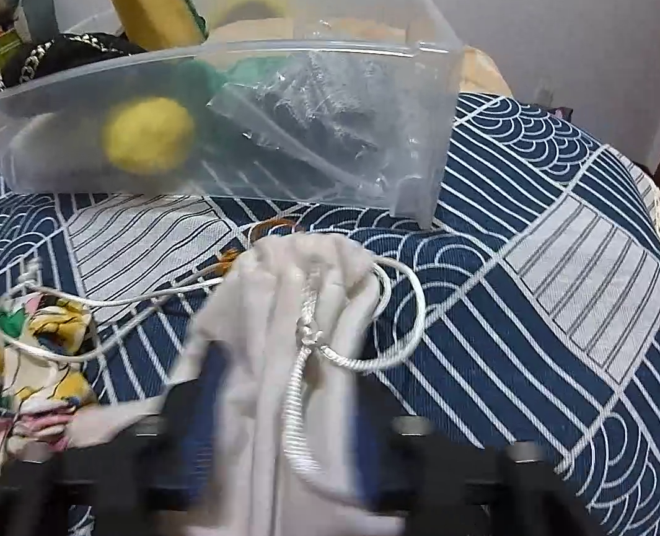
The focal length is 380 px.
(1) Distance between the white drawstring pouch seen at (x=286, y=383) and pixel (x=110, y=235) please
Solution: 12.6 centimeters
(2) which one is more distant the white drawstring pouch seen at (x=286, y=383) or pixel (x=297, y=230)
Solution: pixel (x=297, y=230)
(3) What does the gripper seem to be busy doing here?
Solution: Handling a drawstring pouch
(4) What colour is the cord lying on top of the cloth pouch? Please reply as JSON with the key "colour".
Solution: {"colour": "white"}
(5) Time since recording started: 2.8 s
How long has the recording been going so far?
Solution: The recording has been going for 2.8 seconds.
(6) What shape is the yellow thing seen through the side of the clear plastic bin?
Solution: Roughly round
